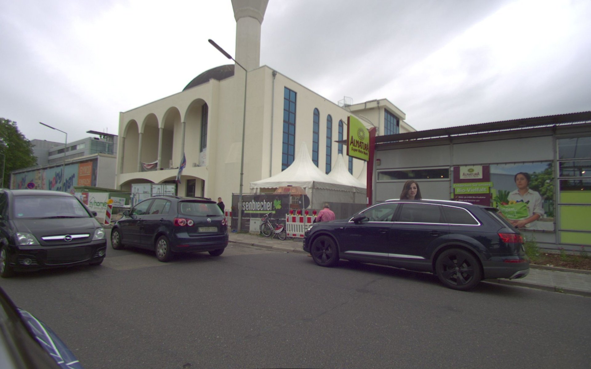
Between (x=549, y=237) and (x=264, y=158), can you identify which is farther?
(x=264, y=158)

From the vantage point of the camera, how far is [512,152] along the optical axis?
42.9 feet

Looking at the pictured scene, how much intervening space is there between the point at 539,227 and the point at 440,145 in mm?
5105

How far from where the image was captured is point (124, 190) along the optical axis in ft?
121

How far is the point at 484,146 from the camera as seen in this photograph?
1372 centimetres

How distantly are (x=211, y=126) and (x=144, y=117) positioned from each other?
12.4m

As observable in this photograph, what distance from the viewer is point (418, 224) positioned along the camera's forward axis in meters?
6.28

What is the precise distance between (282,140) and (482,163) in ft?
48.4

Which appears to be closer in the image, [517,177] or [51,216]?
[51,216]

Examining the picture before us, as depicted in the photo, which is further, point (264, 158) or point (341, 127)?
point (341, 127)

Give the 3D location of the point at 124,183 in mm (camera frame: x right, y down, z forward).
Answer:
(-19414, -18, 35745)

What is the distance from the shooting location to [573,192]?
11967 mm

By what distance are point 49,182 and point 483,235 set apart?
65853mm

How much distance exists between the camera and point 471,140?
14.0 metres

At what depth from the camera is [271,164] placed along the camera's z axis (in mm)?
23543

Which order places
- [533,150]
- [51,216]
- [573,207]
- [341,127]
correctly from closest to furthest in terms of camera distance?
[51,216], [573,207], [533,150], [341,127]

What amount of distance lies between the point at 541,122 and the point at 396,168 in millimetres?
6075

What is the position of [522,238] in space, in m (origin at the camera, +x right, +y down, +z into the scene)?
(4.13, 0.96, 5.48)

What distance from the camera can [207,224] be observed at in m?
7.06

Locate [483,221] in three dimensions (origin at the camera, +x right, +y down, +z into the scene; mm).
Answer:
(3497, 679, 5591)

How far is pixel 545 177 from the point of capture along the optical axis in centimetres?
1229

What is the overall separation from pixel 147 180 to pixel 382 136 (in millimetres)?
26157

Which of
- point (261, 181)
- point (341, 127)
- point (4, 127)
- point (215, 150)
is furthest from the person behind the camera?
point (4, 127)
